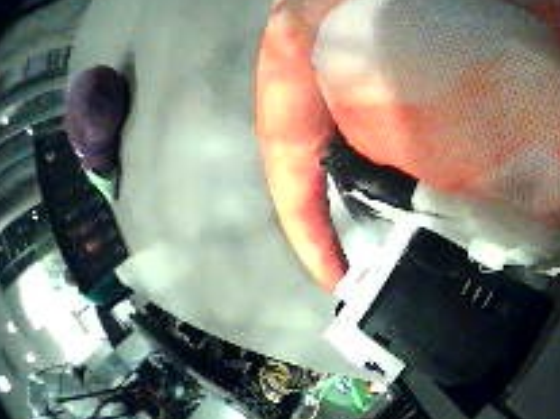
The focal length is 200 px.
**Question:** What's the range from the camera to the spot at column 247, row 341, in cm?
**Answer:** 25.1 cm

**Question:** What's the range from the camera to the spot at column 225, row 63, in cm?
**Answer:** 11.5 cm

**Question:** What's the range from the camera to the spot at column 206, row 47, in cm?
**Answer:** 11.7 cm

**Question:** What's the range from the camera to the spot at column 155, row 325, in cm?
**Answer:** 53.5 cm

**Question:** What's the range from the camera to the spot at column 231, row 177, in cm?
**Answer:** 14.5 cm

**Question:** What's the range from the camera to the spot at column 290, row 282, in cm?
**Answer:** 15.4 cm

